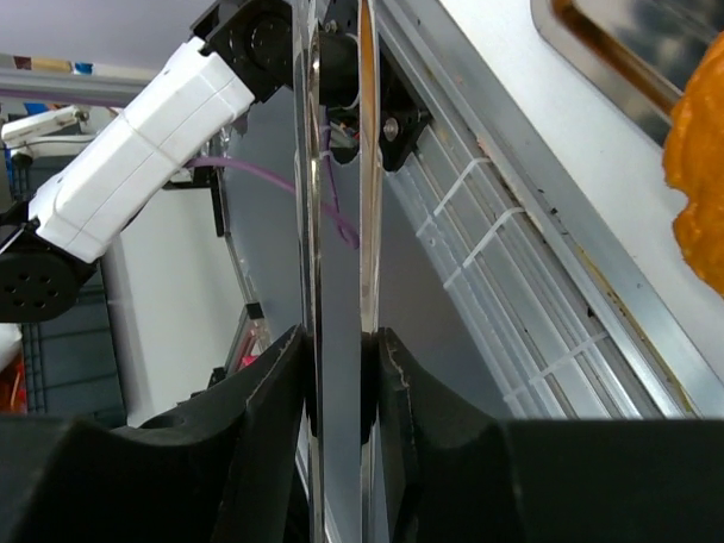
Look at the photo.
1. I need to know if the surface at (2, 287) is closer than 70 centimetres to the camera.
A. No
B. Yes
B
2. Is the surface at (80, 372) nearer the camera than the surface at (74, 220), or is it the reverse?
A. the surface at (74, 220)
B. the surface at (80, 372)
A
3. How much farther than the surface at (718, 299) is the surface at (145, 26) from the camera?
A. 27 centimetres
B. 42 centimetres
B
4. How far is the surface at (2, 287) away from the surface at (704, 183)?
A. 85 centimetres
B. 44 centimetres
B
5. the surface at (704, 183) further than 31 centimetres from cam
A. No
B. Yes
A
6. what is distance of the surface at (270, 58) to the camera
A. 61 centimetres
B. 172 centimetres
C. 102 centimetres
D. 36 centimetres
D
